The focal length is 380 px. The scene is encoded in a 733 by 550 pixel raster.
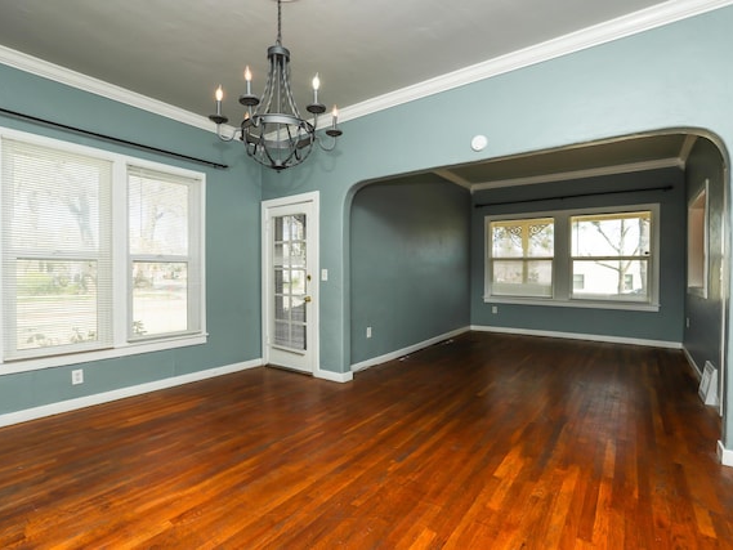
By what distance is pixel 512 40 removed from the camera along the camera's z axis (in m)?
2.76

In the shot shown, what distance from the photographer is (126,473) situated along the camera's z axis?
7.45 feet

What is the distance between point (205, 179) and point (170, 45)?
5.06ft

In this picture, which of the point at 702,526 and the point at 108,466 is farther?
the point at 108,466

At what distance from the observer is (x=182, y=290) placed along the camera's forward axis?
13.3 ft

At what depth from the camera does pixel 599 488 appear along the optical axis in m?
2.09

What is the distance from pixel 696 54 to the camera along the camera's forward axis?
7.63 ft

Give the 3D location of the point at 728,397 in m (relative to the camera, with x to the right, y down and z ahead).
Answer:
(2.19, 0.74, 2.28)

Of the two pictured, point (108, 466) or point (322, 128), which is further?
point (322, 128)

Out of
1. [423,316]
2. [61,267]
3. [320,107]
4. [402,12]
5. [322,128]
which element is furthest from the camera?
[423,316]

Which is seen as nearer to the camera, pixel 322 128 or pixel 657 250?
pixel 322 128

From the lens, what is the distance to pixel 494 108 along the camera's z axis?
9.94 feet

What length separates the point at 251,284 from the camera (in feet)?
15.3

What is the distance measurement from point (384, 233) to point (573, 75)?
8.99ft

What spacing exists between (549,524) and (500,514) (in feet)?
0.72

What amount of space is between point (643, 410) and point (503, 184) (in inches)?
189

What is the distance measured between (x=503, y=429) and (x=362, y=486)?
1.30 m

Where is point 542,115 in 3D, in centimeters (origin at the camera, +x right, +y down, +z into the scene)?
(131, -119, 281)

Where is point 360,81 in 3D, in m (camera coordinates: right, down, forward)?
(-0.06, -1.72, 3.35)

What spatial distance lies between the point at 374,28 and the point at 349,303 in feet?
8.55

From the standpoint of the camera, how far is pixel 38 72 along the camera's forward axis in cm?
303

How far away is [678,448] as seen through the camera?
2536mm

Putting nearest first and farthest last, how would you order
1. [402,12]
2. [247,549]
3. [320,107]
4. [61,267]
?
[247,549] → [320,107] → [402,12] → [61,267]
